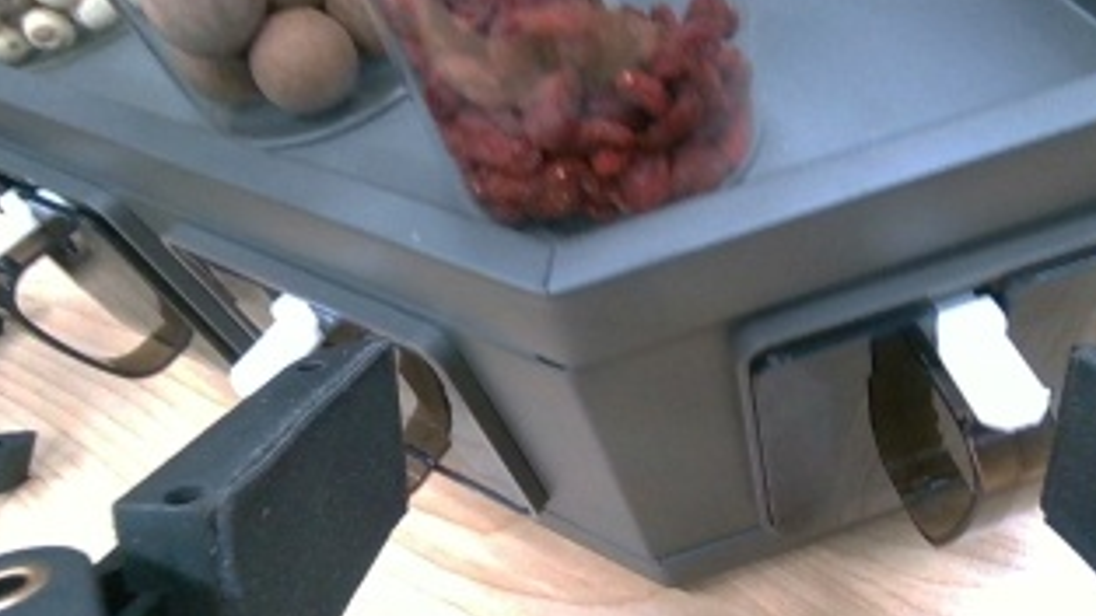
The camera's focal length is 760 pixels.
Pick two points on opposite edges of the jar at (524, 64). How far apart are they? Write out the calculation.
True size ~ 5.6 cm
Edges: (400, 64), (747, 64)
Apparent size = 747 - 400 = 347 px
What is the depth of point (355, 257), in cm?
13.3
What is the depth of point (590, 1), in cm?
10.4
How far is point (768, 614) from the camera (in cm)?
21.2
